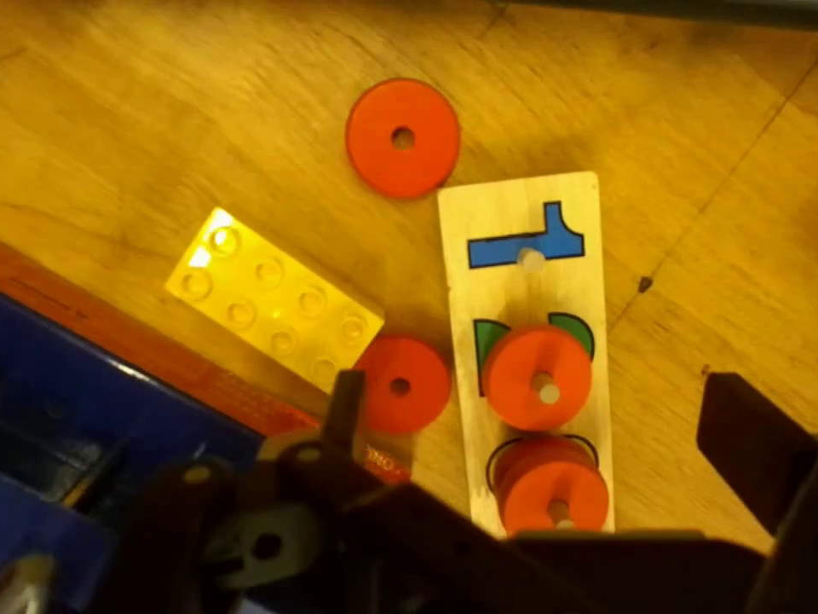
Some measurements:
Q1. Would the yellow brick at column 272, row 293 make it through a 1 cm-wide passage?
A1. No

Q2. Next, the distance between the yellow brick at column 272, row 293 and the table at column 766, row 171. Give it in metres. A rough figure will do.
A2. 0.17 m

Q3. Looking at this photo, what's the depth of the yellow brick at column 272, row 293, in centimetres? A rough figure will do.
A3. 19 cm

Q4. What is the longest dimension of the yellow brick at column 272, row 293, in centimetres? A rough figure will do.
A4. 6 cm

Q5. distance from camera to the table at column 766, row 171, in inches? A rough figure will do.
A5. 8 in

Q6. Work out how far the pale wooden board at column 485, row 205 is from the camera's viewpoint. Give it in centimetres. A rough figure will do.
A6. 20 cm

